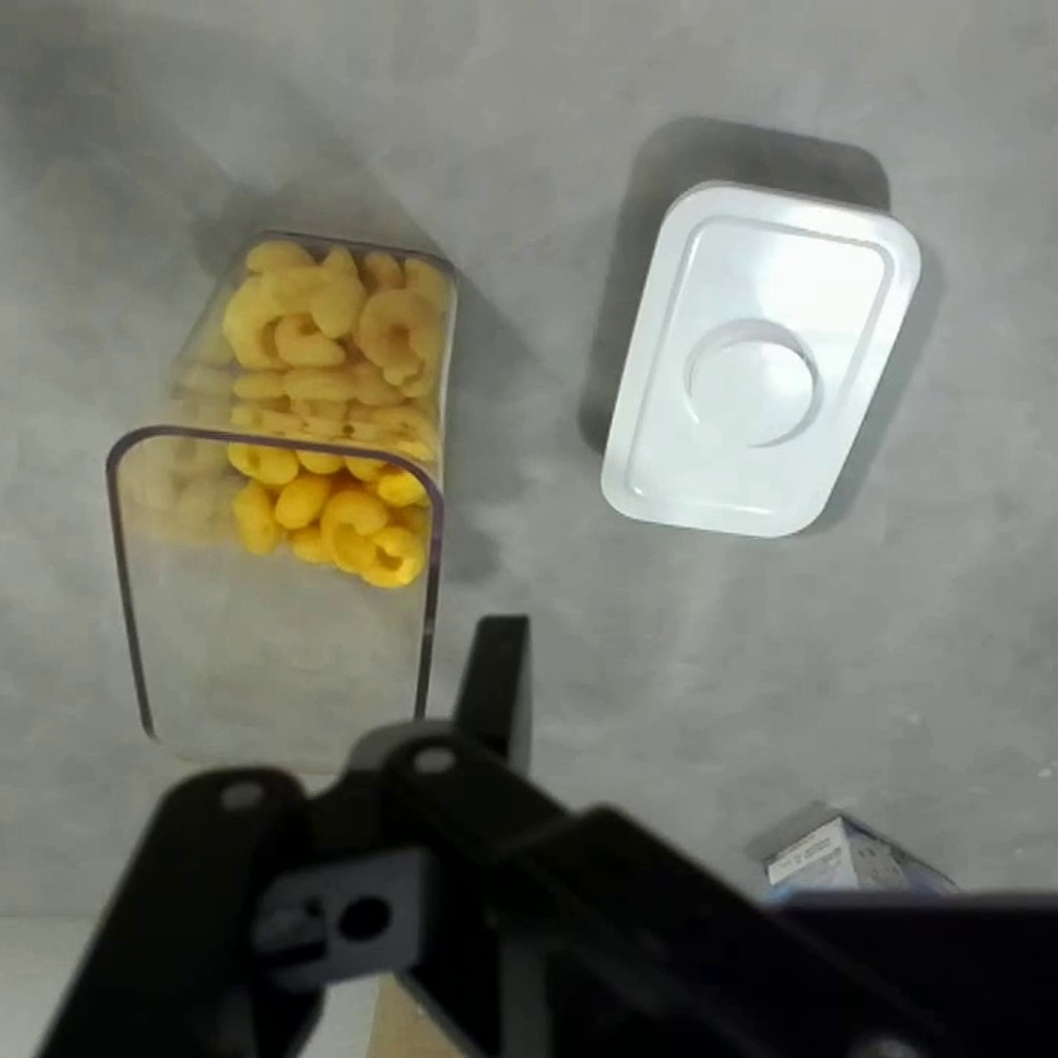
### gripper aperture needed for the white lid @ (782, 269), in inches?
4.2

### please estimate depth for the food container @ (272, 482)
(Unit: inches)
18.7

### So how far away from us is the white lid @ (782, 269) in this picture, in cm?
43.1

